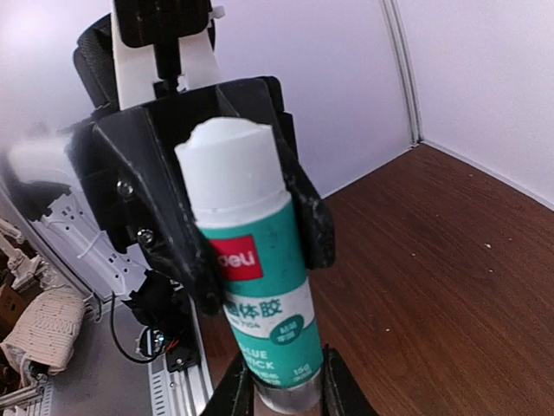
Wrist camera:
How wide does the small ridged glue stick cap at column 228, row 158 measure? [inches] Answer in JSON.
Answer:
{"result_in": 0.8}
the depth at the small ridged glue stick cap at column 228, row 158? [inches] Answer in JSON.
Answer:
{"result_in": 2.1}
